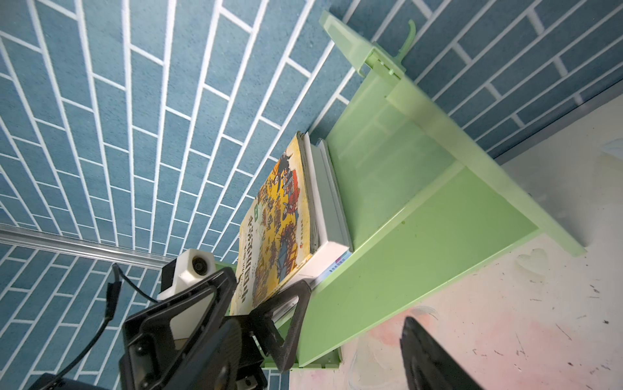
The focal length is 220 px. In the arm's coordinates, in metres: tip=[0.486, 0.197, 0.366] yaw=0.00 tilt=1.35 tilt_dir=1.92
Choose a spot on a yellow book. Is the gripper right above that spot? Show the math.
Yellow book: at (272, 216)
Spot straight below the gripper: (584, 373)
Error right in the picture ≈ -0.147 m
Error up in the picture ≈ 0.155 m
Picture right, in the arm's axes = (cos(yaw), sin(yaw)) = (cos(0.00), sin(0.00)) = (1.000, 0.000)
Picture up, in the arm's axes = (-sin(yaw), cos(yaw)) = (0.000, 1.000)
Move = error right · picture right + error up · picture up = -0.147 · (1.000, 0.000) + 0.155 · (0.000, 1.000) = (-0.147, 0.155) m
Goal = tip + move = (0.486, 0.197) + (-0.147, 0.155) = (0.339, 0.352) m
Length of the move = √((-0.147)² + 0.155²) = 0.214 m
Lined up (within 0.02 m)? 0.214 ≥ 0.02, so no
